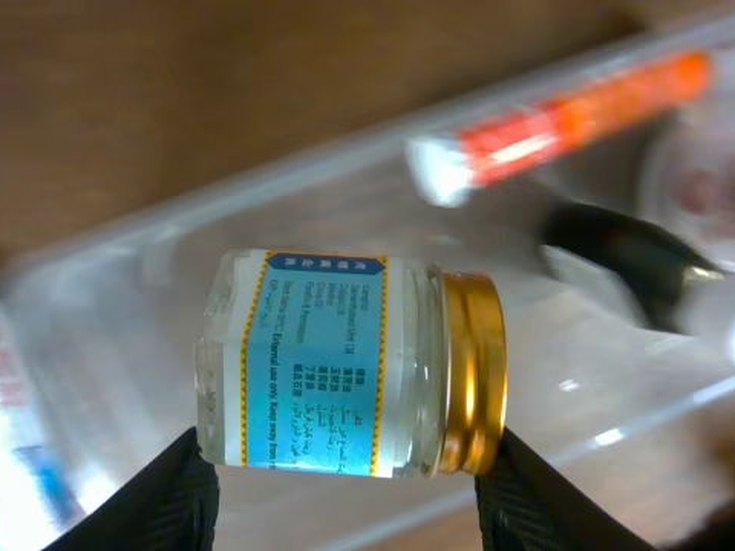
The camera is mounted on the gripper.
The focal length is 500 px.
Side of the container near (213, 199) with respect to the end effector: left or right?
Should be left.

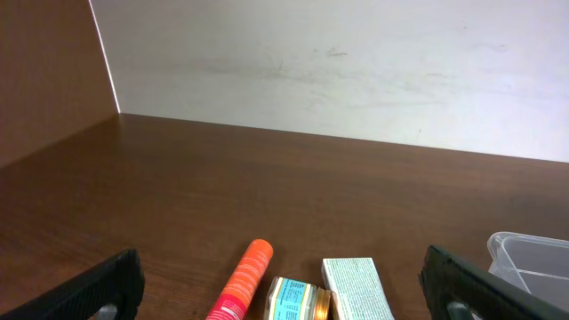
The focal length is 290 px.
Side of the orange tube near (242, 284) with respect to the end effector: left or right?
Should be left.

